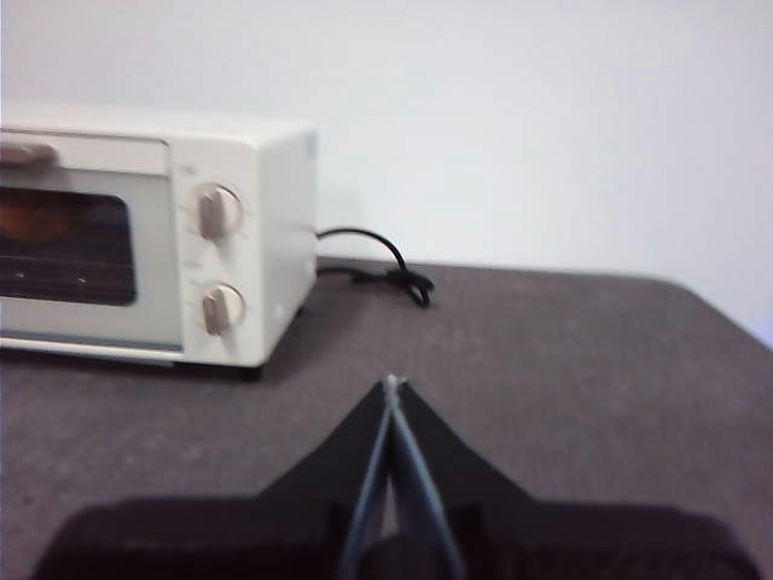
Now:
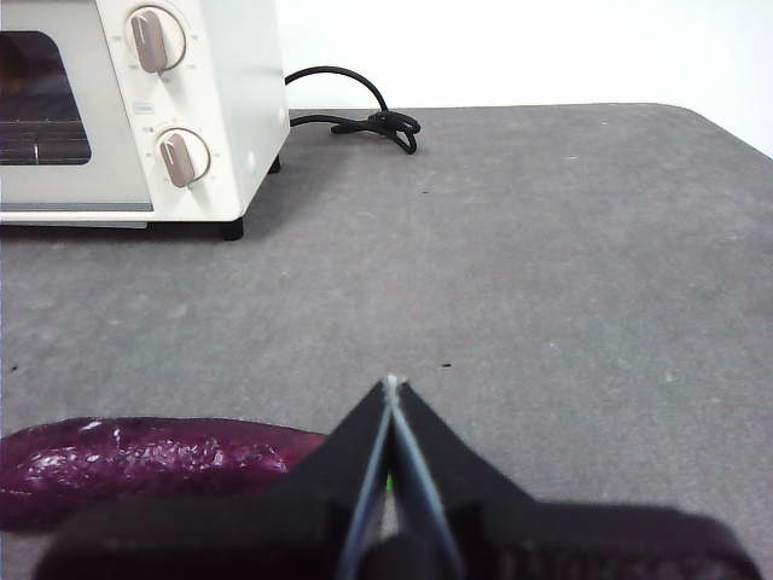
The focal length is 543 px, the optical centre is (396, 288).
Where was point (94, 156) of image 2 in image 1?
[139, 300]
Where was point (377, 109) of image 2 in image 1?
[395, 264]
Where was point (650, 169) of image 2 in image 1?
[646, 342]
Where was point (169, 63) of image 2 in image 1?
[224, 232]
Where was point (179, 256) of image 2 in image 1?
[198, 396]
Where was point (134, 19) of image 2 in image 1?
[202, 197]
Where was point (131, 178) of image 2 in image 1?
[168, 321]
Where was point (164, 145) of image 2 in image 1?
[207, 299]
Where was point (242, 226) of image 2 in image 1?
[261, 369]
